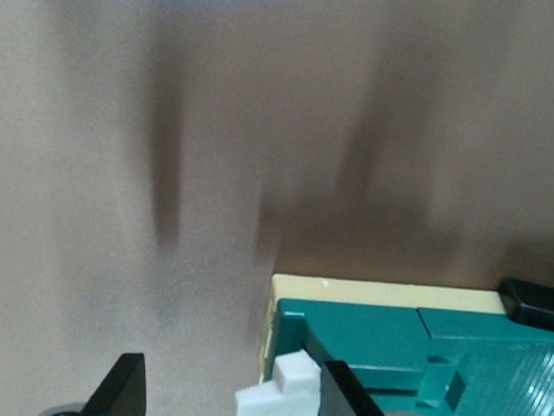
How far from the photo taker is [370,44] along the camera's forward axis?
0.148m

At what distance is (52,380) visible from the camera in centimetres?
19.7

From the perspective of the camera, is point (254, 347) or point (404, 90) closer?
point (404, 90)

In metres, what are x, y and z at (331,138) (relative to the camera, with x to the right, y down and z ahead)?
(0.018, -0.023, 0.161)

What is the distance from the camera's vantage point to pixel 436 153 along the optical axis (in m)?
0.166

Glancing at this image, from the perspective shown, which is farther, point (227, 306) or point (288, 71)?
point (227, 306)

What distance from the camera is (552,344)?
0.173 m

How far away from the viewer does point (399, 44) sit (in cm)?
14.9

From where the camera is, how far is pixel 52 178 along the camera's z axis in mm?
159

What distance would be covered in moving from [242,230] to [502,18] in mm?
107

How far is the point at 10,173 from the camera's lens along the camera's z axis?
157 mm

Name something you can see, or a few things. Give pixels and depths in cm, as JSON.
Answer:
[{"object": "brown desk", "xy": [116, 87], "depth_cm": 14.8}]

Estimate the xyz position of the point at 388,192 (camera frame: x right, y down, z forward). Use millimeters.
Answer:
(39, -6, 171)

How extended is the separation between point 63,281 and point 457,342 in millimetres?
140

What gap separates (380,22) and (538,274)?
0.390 ft

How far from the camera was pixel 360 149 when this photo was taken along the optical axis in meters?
0.163

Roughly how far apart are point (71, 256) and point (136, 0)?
9.0 cm
